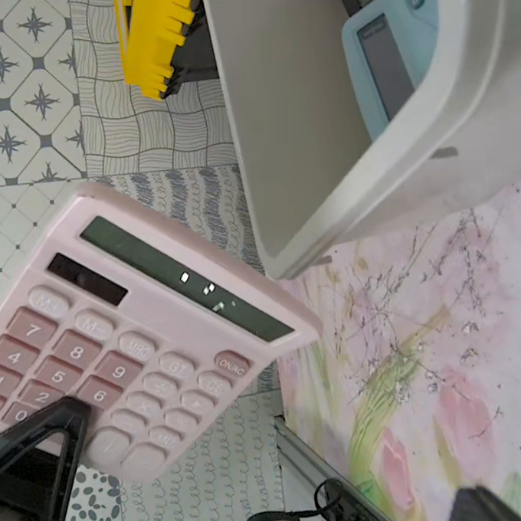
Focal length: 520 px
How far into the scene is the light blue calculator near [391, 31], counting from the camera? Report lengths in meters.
It's about 0.300 m away.

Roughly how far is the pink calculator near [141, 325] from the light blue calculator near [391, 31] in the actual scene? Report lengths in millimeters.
About 214 mm.

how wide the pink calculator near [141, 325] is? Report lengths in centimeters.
Best guess: 11.3 cm.

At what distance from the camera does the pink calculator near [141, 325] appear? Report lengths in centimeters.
The camera is 22.1 cm from the pink calculator near [141, 325].

